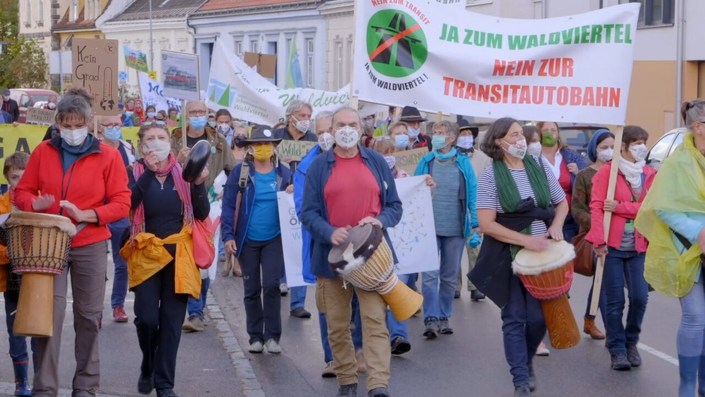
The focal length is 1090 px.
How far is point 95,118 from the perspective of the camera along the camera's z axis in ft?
39.5

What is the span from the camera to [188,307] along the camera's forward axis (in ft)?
31.1

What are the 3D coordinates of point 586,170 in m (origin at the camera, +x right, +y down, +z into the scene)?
(1.87, -0.23, 8.67)

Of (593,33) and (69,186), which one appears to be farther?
(593,33)

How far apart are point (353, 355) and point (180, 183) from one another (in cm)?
155

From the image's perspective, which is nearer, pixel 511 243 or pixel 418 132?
pixel 511 243

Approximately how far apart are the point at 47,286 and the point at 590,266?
4.30 metres

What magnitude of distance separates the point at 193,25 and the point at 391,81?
46.3 meters

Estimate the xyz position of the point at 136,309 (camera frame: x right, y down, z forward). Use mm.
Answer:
(-1355, 697, 6820)

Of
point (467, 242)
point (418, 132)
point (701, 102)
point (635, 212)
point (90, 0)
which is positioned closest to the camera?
point (701, 102)

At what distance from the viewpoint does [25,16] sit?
7912 centimetres

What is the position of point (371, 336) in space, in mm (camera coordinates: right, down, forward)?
(117, 847, 6664)

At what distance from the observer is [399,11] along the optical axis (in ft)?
27.8

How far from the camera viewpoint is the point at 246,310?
28.0ft

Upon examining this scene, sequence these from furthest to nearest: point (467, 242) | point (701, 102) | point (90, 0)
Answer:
1. point (90, 0)
2. point (467, 242)
3. point (701, 102)

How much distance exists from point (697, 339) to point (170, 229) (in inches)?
129

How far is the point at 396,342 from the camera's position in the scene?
8227 millimetres

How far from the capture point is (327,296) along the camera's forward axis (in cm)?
689

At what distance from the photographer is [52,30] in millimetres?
72812

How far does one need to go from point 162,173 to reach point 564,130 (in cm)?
1749

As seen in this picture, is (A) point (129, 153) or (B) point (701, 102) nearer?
(B) point (701, 102)

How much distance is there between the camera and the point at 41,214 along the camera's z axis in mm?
6238

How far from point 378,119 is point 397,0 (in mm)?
15237
